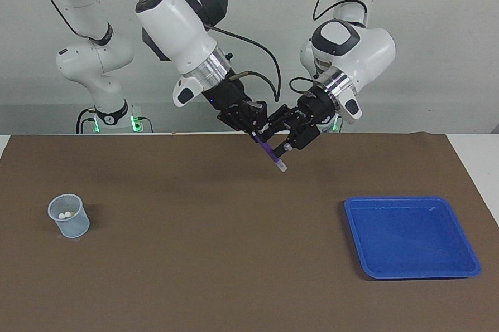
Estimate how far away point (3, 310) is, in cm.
86.4
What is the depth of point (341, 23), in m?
0.742
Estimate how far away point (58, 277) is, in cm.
91.9
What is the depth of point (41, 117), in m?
1.933
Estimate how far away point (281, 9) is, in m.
1.507
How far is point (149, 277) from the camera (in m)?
0.923
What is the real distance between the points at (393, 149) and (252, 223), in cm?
60.7
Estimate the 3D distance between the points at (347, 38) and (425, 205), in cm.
62.1
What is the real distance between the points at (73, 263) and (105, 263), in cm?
8.7
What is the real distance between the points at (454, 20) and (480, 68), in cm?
38.8
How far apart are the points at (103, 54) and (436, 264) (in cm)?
117.6
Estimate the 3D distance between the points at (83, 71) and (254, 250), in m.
0.787
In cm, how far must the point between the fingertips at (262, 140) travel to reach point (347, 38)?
27.6
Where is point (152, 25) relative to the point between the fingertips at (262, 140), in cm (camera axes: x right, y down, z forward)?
-20.6, -15.1, -20.5
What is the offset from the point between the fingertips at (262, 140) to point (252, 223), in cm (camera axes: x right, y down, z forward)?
0.1, 20.5, 26.1
